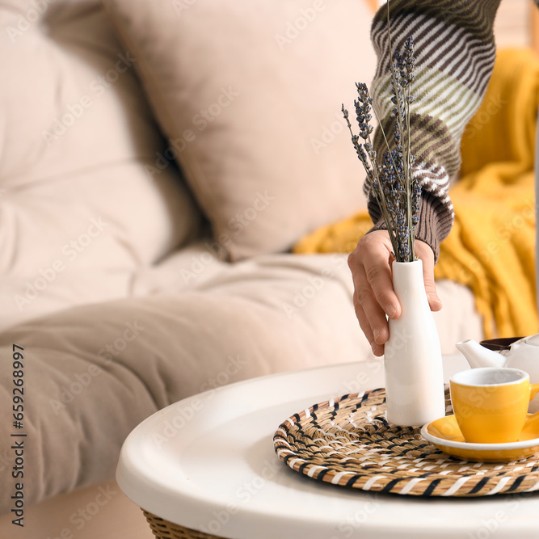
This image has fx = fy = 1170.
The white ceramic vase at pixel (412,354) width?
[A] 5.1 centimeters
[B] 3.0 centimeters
[A]
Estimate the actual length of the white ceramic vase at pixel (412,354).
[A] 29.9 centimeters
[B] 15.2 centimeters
[B]
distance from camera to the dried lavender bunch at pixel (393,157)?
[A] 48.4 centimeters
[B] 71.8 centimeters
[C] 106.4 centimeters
[C]
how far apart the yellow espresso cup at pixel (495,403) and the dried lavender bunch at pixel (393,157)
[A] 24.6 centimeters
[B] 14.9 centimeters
[A]
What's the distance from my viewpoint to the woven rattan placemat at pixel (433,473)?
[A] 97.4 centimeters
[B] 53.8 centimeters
[A]
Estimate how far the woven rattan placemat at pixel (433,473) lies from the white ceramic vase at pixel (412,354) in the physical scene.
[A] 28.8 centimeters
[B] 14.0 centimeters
[B]
